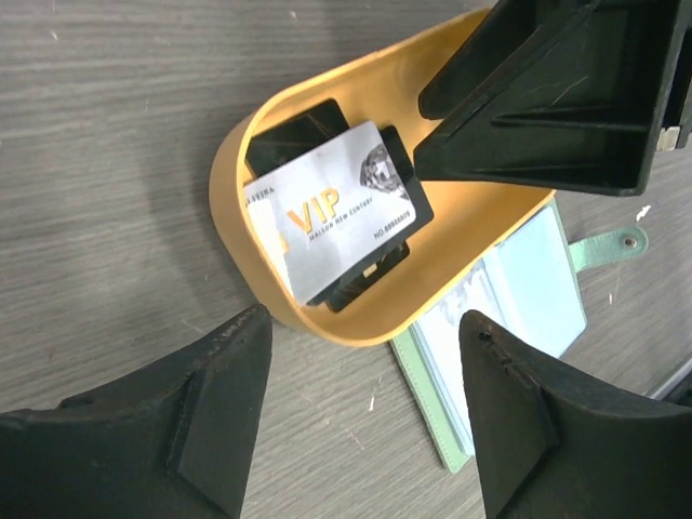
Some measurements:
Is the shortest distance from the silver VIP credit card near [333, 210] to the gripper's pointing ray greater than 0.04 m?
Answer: no
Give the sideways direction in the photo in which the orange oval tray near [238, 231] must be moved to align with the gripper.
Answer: right
